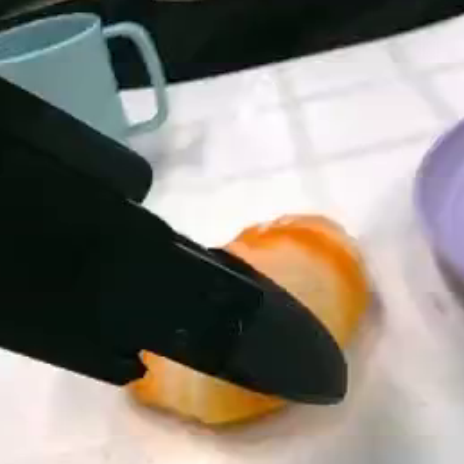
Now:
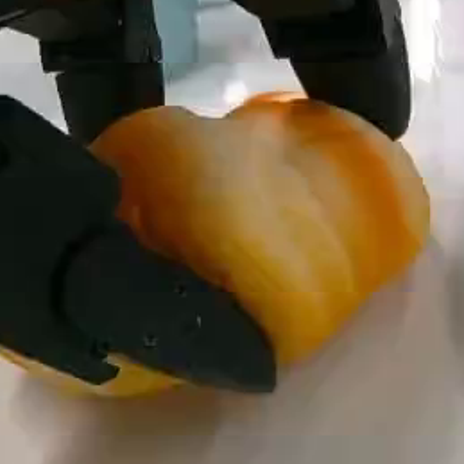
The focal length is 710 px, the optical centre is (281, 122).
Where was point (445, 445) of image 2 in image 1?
[377, 370]
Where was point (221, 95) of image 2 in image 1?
[163, 196]
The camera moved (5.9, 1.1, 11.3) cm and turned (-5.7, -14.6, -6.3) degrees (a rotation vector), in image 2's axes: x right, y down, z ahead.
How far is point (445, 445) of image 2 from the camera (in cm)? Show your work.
Match in image 1: (377, 370)
Lens distortion: small
With the camera's turn undone = (377, 370) rotated by (5.7, 14.6, 6.3) degrees = (540, 326)
Shift in y = 326 - 445 = -119 px
Pixels from centre = 326 - 122 = 204 px
Depth = (focal length · move down - pixels from centre · move ahead) / shift = (710 · 1.1 - 204 · 11.3) / (-119) = (781 - 2305.2) / (-119) = -1524.2 / (-119) = 12.8 cm
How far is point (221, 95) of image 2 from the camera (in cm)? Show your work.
Match in image 1: (163, 196)
Lens distortion: small
With the camera's turn undone = (163, 196) rotated by (5.7, 14.6, 6.3) degrees = (342, 121)
Shift in x = 342 - 221 = 121 px
Pixels from centre = 342 - 281 = 61 px
Depth = (focal length · move right - pixels from centre · move ahead) / shift = (710 · 5.9 - 61 · 11.3) / 121 = (4189 - 689.3) / 121 = 3499.7 / 121 = 28.9 cm
